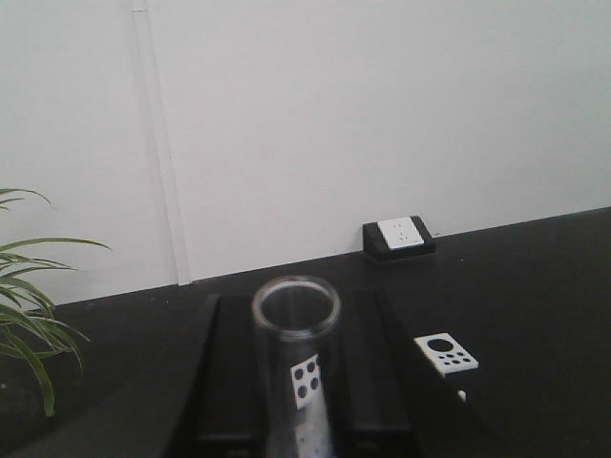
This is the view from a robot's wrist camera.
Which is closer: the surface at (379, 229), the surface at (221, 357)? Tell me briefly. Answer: I'd say the surface at (221, 357).
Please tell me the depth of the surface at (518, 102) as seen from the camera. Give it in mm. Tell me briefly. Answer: The surface at (518, 102) sits about 1162 mm away.
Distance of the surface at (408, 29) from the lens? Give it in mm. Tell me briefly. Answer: Approximately 1042 mm.
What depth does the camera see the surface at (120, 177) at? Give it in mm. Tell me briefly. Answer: It's about 962 mm away.
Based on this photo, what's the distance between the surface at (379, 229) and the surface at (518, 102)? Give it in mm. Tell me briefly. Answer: Estimated: 465 mm.
